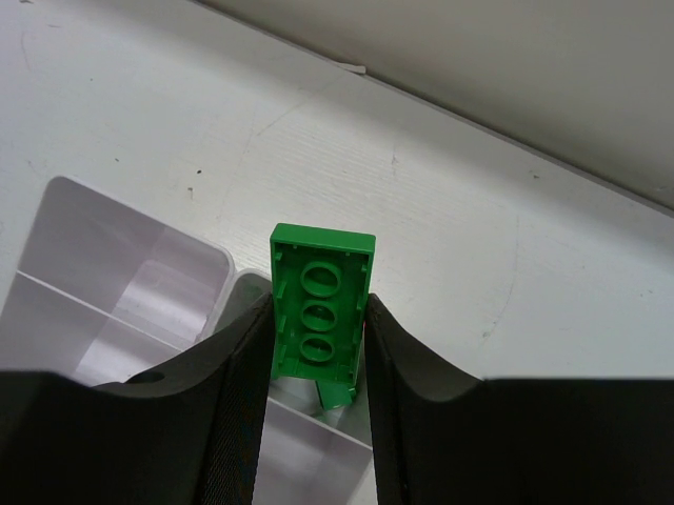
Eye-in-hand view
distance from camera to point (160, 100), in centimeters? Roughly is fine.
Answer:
35 cm
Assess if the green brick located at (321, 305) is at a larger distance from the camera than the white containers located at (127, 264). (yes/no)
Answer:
no
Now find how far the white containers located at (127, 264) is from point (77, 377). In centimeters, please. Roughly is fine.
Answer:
8 cm
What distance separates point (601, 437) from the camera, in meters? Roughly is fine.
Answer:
0.03 m
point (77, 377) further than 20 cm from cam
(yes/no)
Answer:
yes
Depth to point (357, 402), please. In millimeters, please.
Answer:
266 mm
